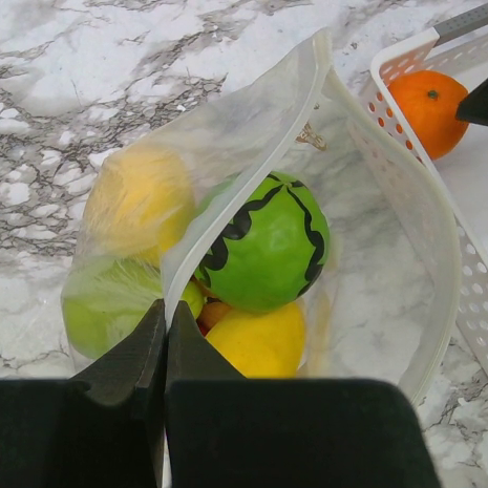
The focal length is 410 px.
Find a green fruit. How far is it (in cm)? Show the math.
Location: (267, 257)
Endpoints: (230, 304), (313, 199)
Apparent span = √((313 - 230)² + (304 - 199)²) = 134 px
Actual span ≈ 7.2 cm
Distance = focal length × actual span / apparent span = 410 × 7.2 / 134 = 22.0 cm
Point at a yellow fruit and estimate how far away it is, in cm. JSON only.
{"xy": [262, 345], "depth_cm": 23.0}
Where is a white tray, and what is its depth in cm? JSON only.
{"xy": [479, 175], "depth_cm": 37.6}
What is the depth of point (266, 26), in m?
0.41
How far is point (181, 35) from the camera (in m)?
0.41
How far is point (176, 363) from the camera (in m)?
0.09
